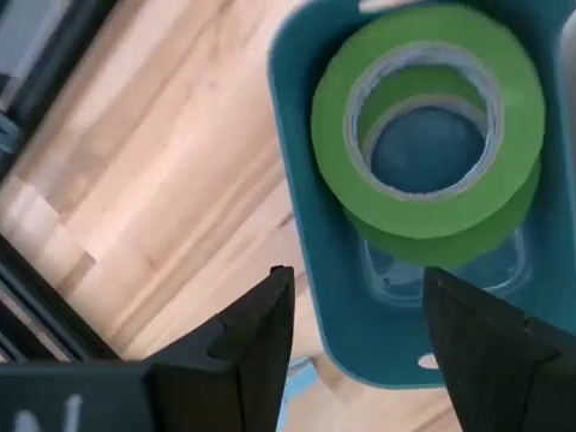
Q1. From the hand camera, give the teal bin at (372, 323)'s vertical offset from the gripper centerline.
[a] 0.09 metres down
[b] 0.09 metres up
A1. [a]

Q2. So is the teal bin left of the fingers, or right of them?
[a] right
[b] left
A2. [a]

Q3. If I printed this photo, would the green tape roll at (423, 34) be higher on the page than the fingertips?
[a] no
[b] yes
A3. [b]

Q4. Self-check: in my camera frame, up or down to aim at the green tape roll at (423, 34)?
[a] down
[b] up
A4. [b]

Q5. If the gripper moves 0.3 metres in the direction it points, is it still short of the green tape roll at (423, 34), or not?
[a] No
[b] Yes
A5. [a]

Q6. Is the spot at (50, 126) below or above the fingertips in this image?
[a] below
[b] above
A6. [b]

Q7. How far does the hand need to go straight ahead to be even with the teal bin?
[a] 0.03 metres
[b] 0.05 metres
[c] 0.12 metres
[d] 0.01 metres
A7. [c]

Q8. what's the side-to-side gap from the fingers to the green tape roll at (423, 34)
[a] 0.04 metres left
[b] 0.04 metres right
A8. [b]

